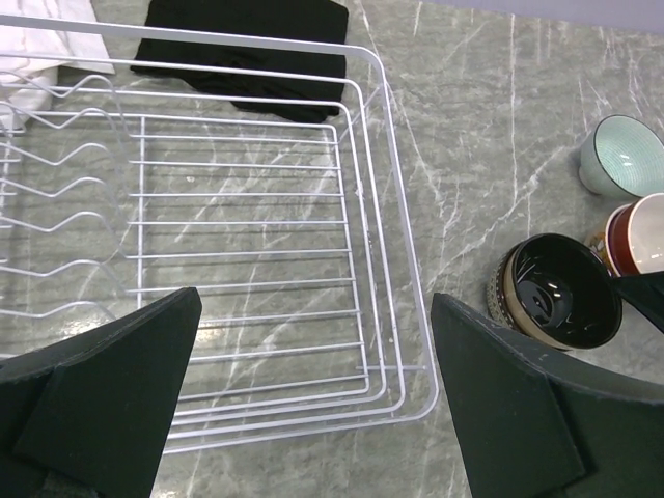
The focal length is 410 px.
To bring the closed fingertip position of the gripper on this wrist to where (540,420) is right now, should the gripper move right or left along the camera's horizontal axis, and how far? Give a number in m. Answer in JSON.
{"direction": "right", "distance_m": 0.044}

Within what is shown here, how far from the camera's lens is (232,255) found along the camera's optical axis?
0.392 meters

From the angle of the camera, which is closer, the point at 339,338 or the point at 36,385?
the point at 36,385

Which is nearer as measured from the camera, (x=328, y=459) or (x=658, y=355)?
(x=328, y=459)

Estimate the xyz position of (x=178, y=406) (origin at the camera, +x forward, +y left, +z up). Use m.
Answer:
(0.344, 0.129, -0.132)

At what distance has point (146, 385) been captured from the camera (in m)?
0.109

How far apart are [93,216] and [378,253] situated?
277mm

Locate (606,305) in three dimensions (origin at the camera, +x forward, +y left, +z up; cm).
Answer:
(38.6, -26.5, -5.2)

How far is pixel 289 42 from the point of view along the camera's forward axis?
33.7 cm

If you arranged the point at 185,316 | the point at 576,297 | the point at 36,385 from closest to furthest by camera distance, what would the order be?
the point at 36,385
the point at 185,316
the point at 576,297

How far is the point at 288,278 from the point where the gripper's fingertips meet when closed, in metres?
0.252

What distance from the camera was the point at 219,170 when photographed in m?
0.414

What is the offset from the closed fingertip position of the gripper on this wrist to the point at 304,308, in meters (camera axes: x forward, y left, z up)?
(0.244, 0.019, -0.037)

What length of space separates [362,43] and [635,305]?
414 mm

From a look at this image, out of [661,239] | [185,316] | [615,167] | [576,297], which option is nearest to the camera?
[185,316]

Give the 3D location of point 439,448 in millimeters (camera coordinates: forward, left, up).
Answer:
(386, -104, -189)

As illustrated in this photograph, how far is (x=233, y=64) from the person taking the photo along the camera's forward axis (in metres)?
0.431

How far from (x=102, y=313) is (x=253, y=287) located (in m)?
0.132

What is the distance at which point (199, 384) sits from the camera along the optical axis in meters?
0.353

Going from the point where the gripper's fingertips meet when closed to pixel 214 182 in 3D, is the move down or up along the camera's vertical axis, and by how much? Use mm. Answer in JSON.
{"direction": "up", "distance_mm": 88}

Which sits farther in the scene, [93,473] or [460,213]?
[460,213]

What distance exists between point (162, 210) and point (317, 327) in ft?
0.614

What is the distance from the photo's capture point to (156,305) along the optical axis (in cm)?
12.5

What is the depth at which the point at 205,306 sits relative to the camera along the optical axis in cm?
37.3

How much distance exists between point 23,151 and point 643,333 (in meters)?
0.694

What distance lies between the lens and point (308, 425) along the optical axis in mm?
365

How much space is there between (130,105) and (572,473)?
46.2 cm
